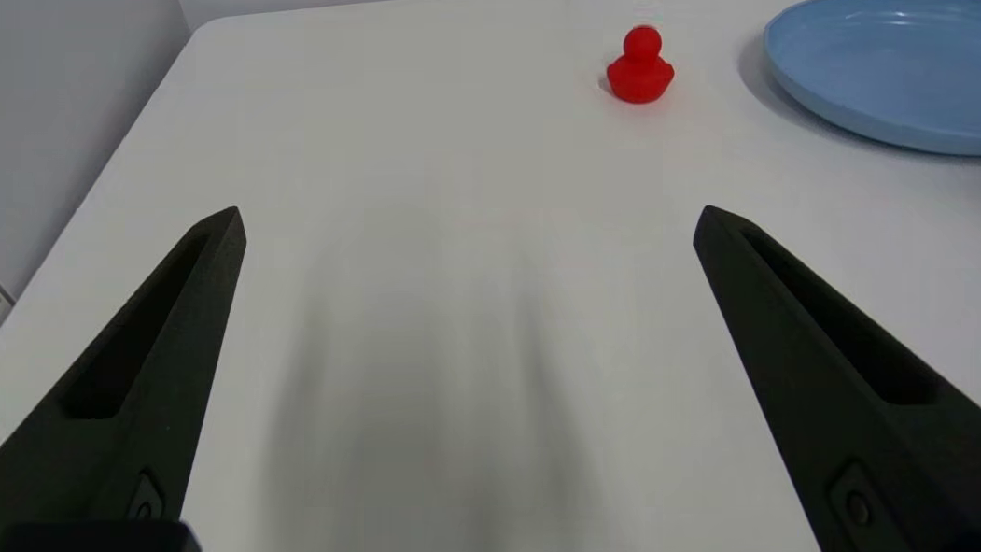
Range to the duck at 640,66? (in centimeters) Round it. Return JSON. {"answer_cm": 41}
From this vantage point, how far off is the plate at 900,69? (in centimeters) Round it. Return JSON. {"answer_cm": 42}
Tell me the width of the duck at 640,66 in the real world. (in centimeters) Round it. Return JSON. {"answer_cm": 4}
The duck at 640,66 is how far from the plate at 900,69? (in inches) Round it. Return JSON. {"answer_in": 7}
